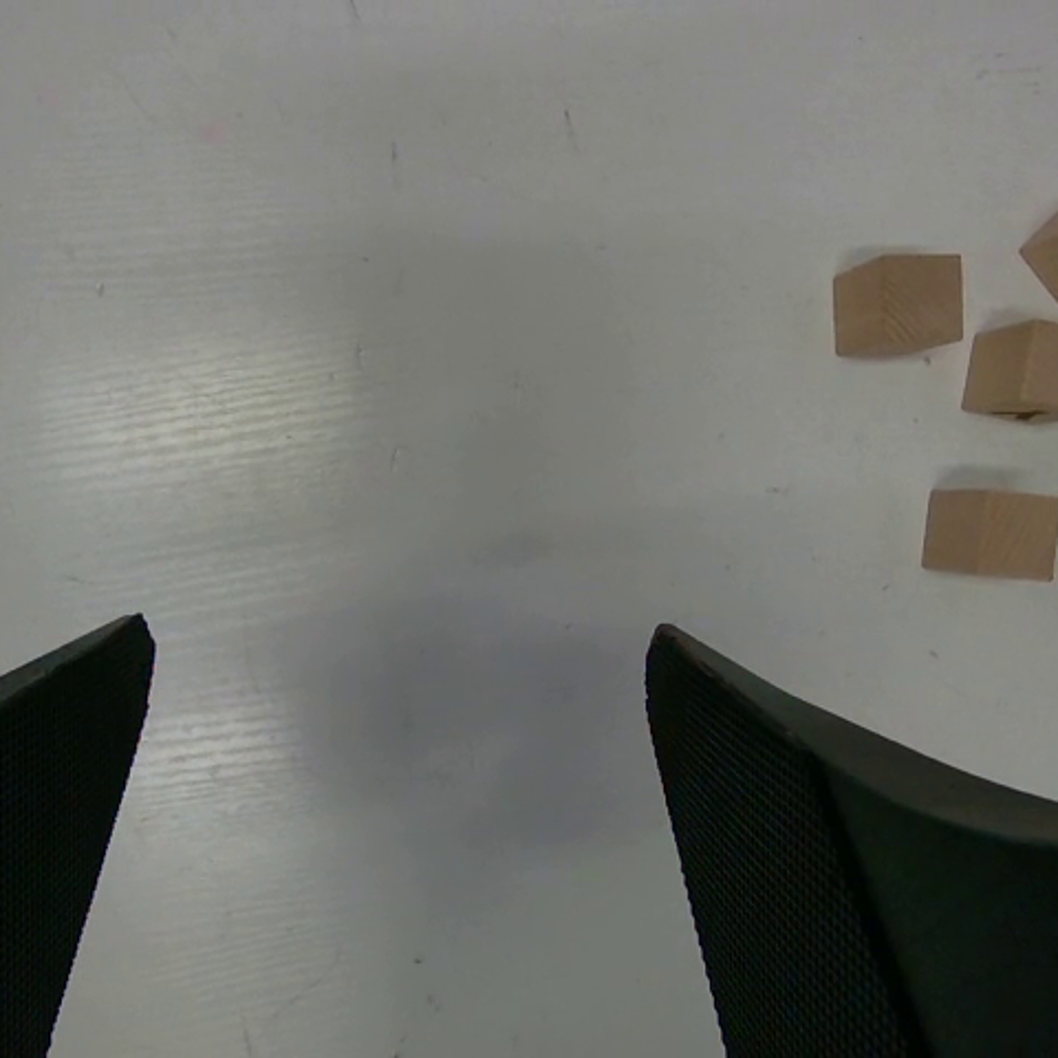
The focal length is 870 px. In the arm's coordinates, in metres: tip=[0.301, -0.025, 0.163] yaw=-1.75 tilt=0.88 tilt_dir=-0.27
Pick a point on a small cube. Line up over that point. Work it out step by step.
Small cube: at (1034, 373)
Where the gripper would land: (369, 581)
Offset right in the picture: about 0.232 m
Offset up in the picture: about 0.075 m
Picture right, in the arm's axes = (cos(yaw), sin(yaw)) = (cos(-1.75), sin(-1.75)) = (-0.178, -0.984)
Picture up, in the arm's axes = (-sin(yaw), cos(yaw)) = (0.984, -0.178)
Move = offset right * picture right + offset up * picture up = 0.232 * (-0.178, -0.984) + 0.075 * (0.984, -0.178) = (0.033, -0.242) m
Goal = tip + move = (0.301, -0.025) + (0.033, -0.242) = (0.334, -0.267) m
Distance to move = sqrt(0.033^2 + (-0.242)^2) = 0.244 m
Lined up before moving (within 0.02 m)? 0.244 >= 0.02, so no
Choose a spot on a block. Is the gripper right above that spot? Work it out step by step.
Block: at (898, 303)
Where the gripper would land: (369, 581)
Offset right in the picture: about 0.180 m
Offset up in the picture: about 0.097 m
Picture right, in the arm's axes = (cos(yaw), sin(yaw)) = (cos(-1.75), sin(-1.75)) = (-0.178, -0.984)
Picture up, in the arm's axes = (-sin(yaw), cos(yaw)) = (0.984, -0.178)
Move = offset right * picture right + offset up * picture up = 0.180 * (-0.178, -0.984) + 0.097 * (0.984, -0.178) = (0.063, -0.194) m
Goal = tip + move = (0.301, -0.025) + (0.063, -0.194) = (0.364, -0.219) m
Distance to move = sqrt(0.063^2 + (-0.194)^2) = 0.204 m
Lined up (within 0.02 m)? 0.204 >= 0.02, so no
